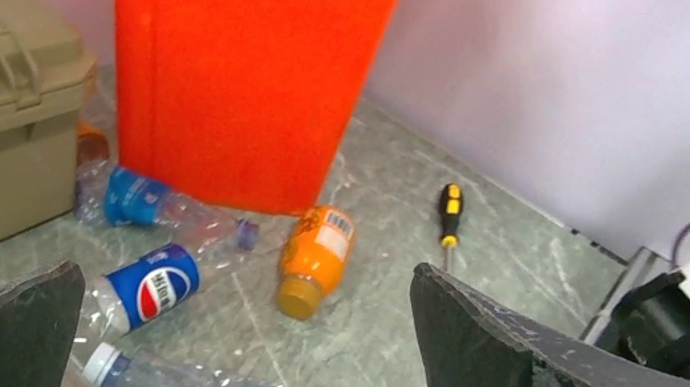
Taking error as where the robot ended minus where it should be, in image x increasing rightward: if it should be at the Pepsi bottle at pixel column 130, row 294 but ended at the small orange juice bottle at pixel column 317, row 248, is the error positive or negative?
positive
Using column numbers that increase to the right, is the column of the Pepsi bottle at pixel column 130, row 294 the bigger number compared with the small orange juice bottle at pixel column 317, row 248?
no
